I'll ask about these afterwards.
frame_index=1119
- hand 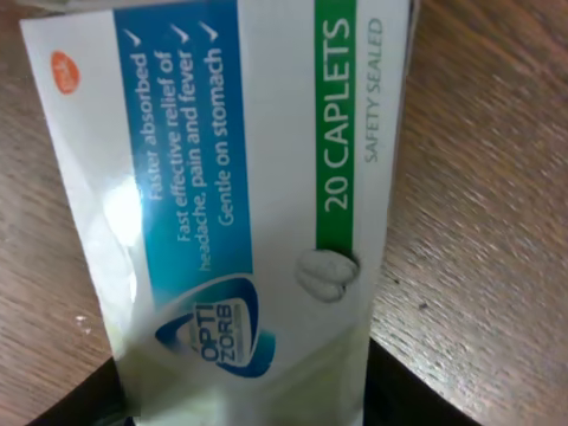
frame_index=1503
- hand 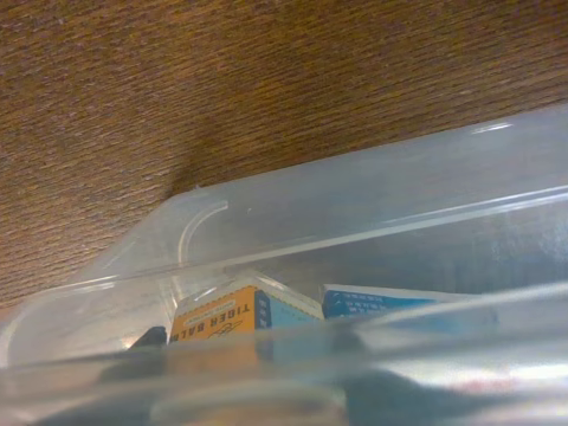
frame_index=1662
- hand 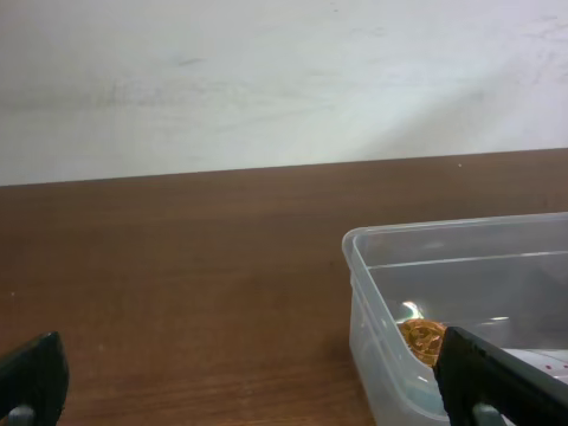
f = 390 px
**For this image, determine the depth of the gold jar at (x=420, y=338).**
about 24.5 cm

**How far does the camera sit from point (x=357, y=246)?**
about 27.3 cm

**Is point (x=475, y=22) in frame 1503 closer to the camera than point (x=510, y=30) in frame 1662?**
yep

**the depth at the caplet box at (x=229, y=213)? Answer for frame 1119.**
about 5.4 cm

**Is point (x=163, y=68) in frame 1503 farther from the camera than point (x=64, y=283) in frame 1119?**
yep

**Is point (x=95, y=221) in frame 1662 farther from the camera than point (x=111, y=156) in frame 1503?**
yep

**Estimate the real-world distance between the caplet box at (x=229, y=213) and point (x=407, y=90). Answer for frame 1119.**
about 4.8 cm

